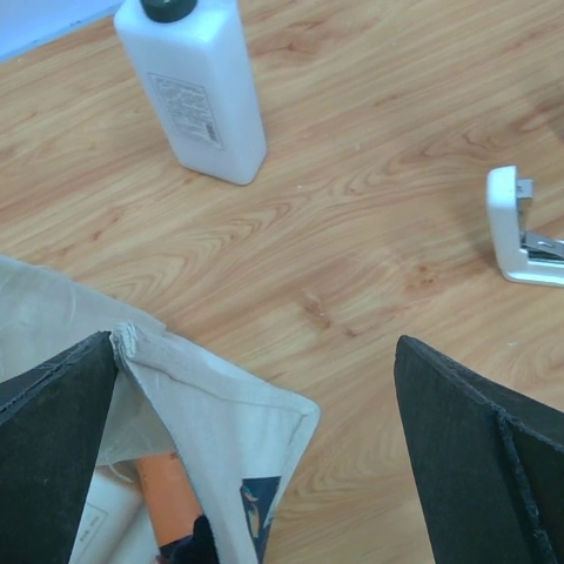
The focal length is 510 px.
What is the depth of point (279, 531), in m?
0.346
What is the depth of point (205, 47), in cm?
31.2
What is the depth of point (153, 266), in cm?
43.8
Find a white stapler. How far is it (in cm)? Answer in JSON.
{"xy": [544, 261], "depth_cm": 36.4}
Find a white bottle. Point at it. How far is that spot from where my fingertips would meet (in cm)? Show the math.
Where the fingertips would meet: pixel (253, 346), depth ~ 14.9 cm
White bottle: pixel (181, 35), depth ~ 31.2 cm
Ahead = object depth - fingertip depth = 31.2 - 14.9 = 16.3 cm
Right of the fingertips ~ -4.6 cm
Down from the fingertips ~ -17.2 cm
Straight-line distance = sqrt(ahead**2 + right**2 + down**2) = sqrt(16.3**2 + (-4.6)**2 + (-17.2)**2) = 24.1 cm
